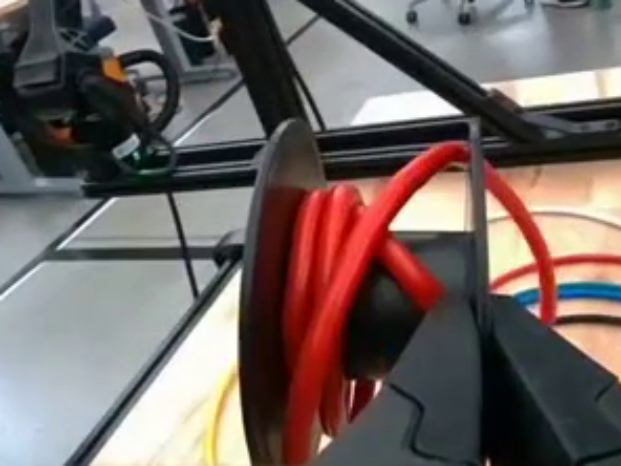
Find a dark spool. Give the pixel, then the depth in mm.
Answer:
(273, 309), 110 mm

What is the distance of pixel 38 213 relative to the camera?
311.2 cm

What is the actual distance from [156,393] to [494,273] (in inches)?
9.33

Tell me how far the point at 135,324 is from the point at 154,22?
208.5 cm

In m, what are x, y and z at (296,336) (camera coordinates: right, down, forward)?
(-0.002, 0.016, 0.110)

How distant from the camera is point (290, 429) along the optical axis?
0.352 ft

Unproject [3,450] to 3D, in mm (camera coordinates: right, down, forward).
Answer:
(-762, 545, 1850)

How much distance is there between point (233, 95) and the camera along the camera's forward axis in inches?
136.63

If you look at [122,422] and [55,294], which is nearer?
[122,422]

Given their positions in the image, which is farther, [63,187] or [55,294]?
[63,187]

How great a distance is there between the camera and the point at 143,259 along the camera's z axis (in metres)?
2.47

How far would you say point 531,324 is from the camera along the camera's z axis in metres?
0.09

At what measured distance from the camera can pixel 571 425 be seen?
0.205 ft

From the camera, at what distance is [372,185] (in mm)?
611

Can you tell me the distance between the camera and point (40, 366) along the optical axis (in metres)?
2.11

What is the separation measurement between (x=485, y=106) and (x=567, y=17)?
285.6cm

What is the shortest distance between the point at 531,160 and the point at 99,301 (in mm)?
1997

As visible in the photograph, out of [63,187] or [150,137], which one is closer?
[150,137]
